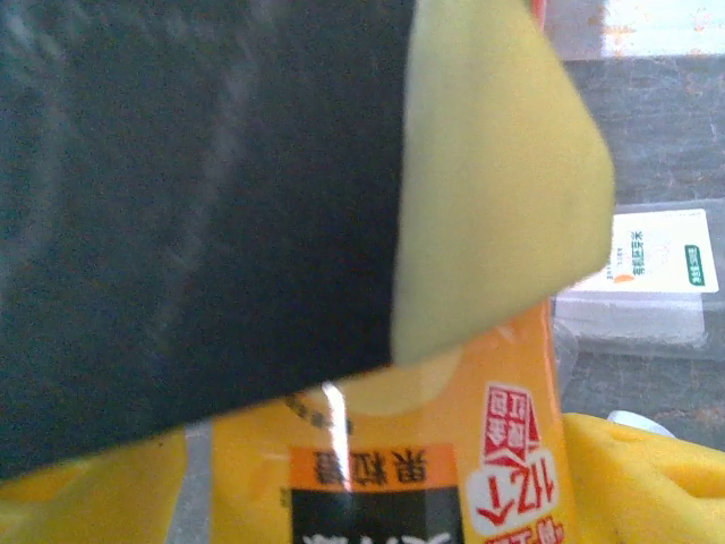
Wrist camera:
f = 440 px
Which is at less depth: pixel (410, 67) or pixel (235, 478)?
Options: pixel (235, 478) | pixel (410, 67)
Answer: pixel (410, 67)
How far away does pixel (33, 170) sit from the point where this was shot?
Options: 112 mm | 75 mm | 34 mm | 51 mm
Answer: 34 mm
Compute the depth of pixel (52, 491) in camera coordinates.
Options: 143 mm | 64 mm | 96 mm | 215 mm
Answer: 64 mm
